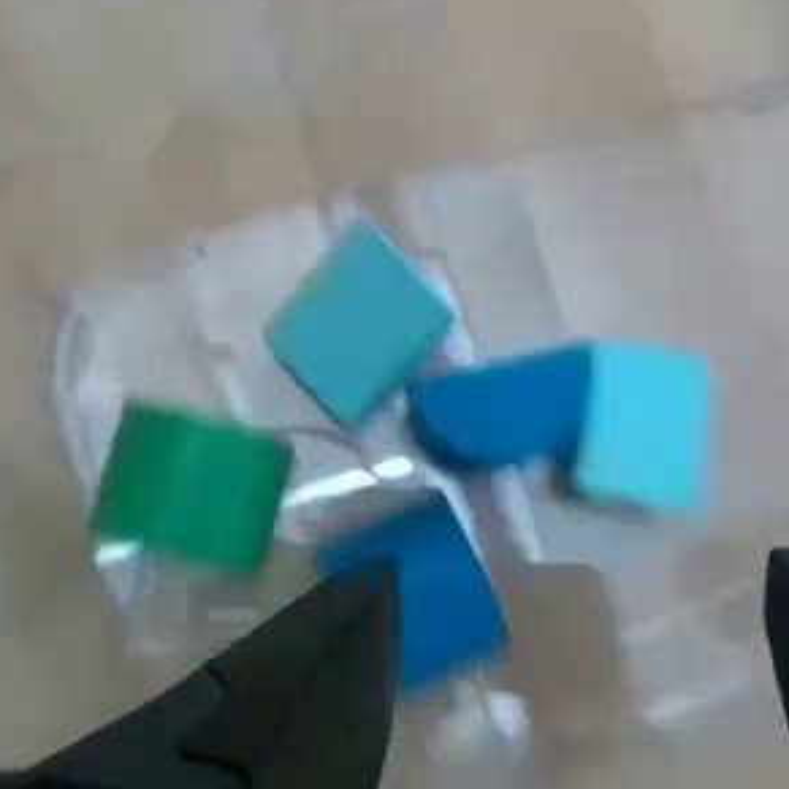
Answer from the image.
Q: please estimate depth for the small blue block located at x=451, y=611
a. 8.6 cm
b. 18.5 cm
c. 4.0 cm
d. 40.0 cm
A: b. 18.5 cm
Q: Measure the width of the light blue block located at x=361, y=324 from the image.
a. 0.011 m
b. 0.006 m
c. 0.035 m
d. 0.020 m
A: c. 0.035 m
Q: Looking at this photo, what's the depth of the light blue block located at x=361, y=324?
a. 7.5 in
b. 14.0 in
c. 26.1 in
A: a. 7.5 in
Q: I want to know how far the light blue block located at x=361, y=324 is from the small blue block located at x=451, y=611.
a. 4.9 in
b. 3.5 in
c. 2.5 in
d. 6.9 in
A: c. 2.5 in
